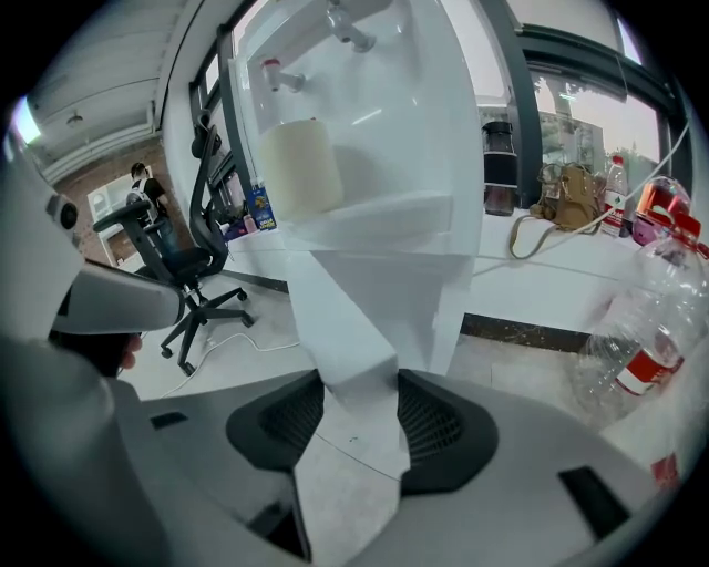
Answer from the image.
- Assess if the point at 300,368 is at a larger distance from the camera than the cream cup. (yes/no)
- Yes
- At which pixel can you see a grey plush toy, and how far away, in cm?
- I can't find the grey plush toy in this picture.
- The point at 216,377 is how far from the point at 473,350?
- Around 99.8 centimeters, point to point.
